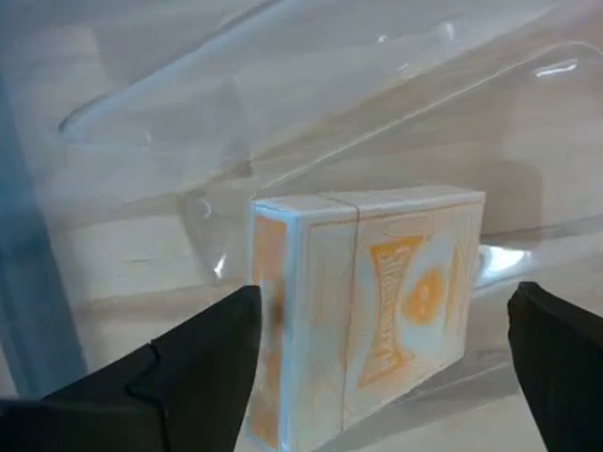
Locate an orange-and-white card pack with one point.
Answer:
(370, 323)

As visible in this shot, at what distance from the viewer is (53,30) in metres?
0.20

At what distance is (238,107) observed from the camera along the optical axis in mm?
191

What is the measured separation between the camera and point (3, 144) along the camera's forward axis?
0.716 ft

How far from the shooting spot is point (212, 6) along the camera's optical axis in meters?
0.18

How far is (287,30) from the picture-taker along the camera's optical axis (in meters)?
0.18

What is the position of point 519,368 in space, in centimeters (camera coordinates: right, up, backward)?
(4.5, -2.9, -9.1)

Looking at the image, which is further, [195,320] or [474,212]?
[474,212]

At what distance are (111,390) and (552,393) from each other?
74mm

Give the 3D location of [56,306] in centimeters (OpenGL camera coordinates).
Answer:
(-11.7, -3.8, -22.9)

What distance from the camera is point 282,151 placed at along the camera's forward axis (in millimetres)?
190

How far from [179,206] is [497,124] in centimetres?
13.5

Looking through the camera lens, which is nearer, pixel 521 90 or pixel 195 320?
pixel 195 320

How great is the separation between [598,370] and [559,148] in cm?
12.3

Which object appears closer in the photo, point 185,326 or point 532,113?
point 185,326

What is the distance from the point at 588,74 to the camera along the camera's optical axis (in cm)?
16.0

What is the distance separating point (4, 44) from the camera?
208 mm

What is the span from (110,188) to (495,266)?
0.17 m
